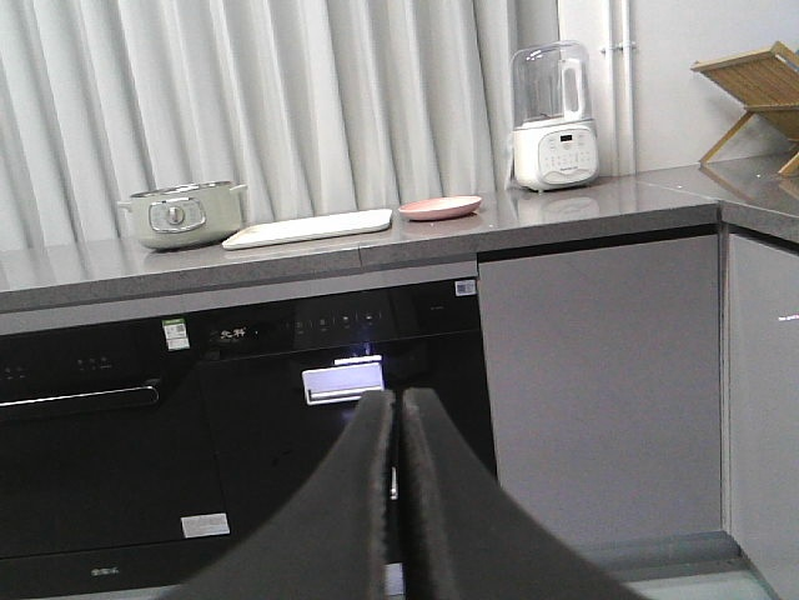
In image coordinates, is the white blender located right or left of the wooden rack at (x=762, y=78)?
Left
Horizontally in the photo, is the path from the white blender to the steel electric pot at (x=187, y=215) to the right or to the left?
Left
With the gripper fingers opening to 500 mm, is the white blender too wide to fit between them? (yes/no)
No
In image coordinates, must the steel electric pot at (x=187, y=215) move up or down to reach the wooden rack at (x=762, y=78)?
Up
